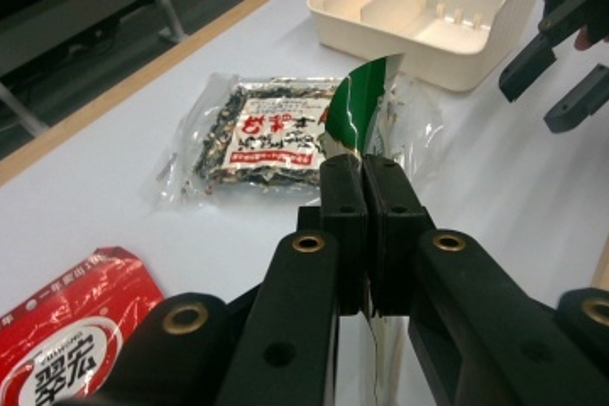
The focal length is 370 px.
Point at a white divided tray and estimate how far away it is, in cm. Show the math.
Pixel: (455, 36)
Edges: (325, 45), (515, 45)
Span in pixels = 515 - 325 = 190 px
Physical span ≈ 21.2 cm
Distance from the camera = focal length · physical span / span in pixels = 370 · 21.2 / 190 = 41.3 cm
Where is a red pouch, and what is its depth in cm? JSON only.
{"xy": [49, 345], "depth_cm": 25.9}
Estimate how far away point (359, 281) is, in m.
0.090
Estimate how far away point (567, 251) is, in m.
0.270
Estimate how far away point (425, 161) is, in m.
0.333
